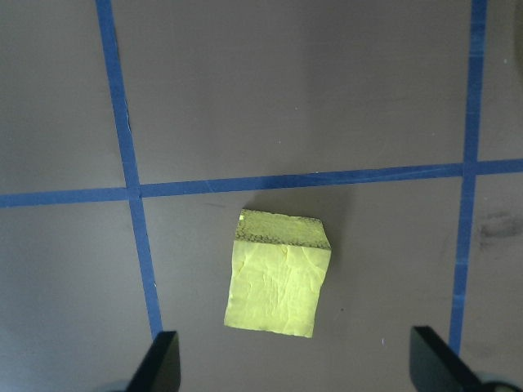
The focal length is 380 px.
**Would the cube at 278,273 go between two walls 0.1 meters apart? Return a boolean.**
true

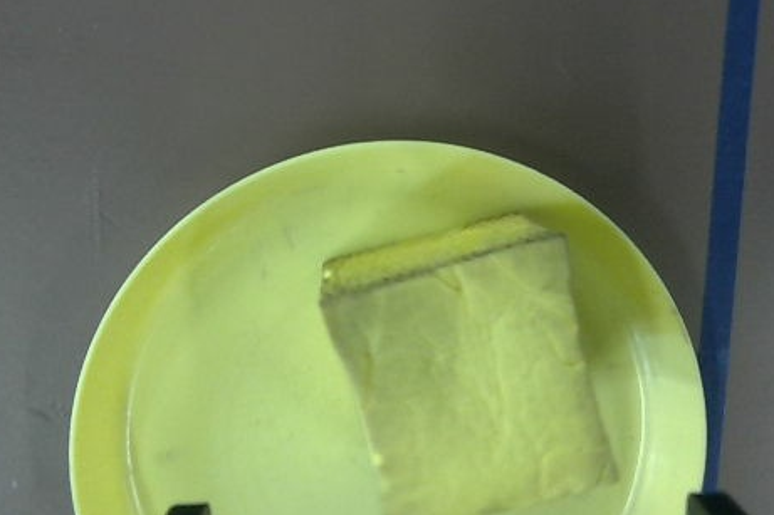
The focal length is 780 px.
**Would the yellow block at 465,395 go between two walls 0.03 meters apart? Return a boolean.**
false

